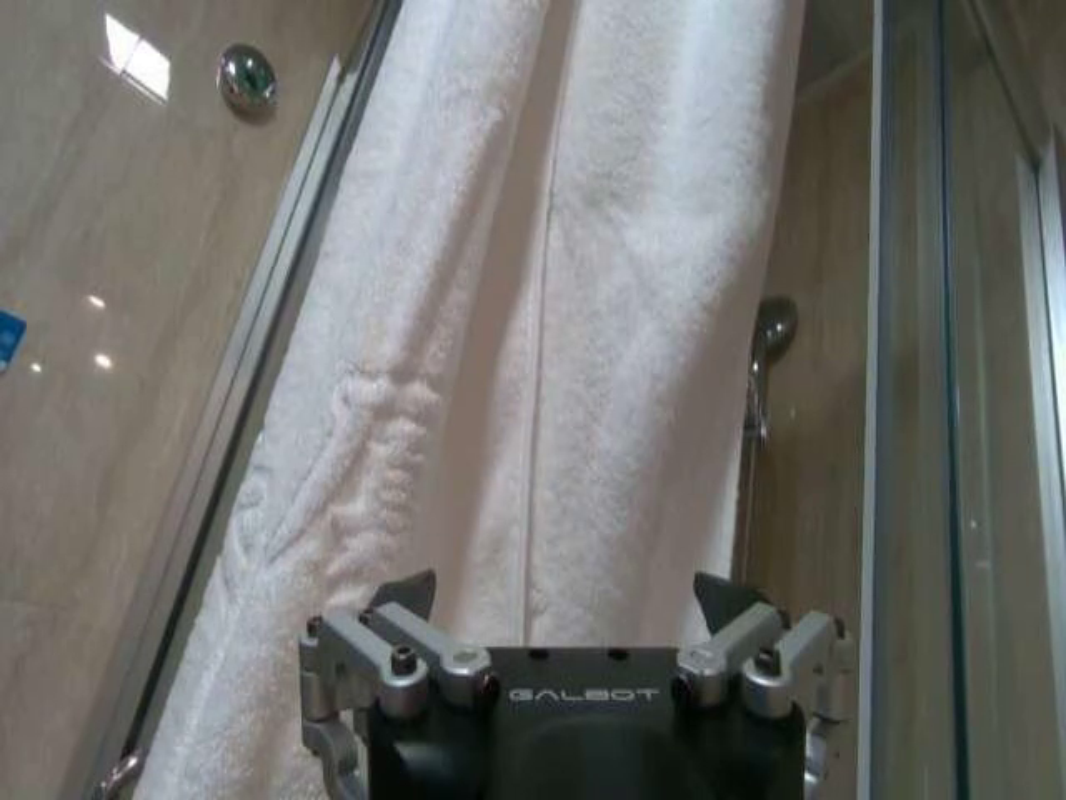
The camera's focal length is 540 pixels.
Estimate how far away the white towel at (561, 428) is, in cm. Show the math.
Physical size ≈ 31.5 cm
Endpoints: (292, 339), (735, 487)
Size in the image = sqrt((735 - 292)^2 + (487 - 339)^2) = 467 px
Depth = focal length * physical size / size in the image = 540 * 31.5 / 467 = 36.4 cm
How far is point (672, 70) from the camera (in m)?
0.42
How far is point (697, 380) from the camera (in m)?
0.33
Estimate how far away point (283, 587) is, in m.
0.25
